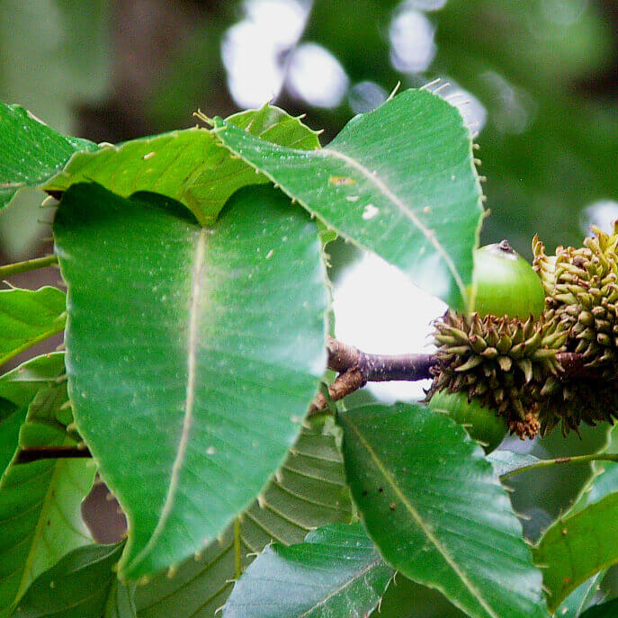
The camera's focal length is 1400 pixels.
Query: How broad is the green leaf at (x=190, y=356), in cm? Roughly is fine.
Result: 5
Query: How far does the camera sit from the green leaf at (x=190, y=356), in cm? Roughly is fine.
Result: 26
